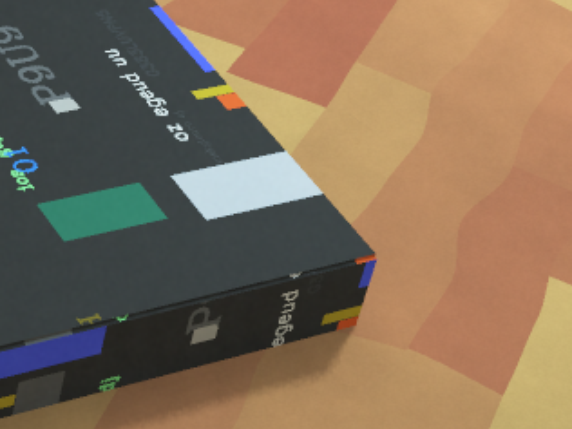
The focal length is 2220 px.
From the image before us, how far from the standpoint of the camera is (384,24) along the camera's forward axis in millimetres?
693

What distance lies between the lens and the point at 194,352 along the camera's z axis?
0.548 m

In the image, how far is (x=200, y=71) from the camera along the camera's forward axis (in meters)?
0.610

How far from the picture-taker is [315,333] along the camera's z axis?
1.872ft

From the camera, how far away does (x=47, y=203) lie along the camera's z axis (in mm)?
551

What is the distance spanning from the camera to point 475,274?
606 mm
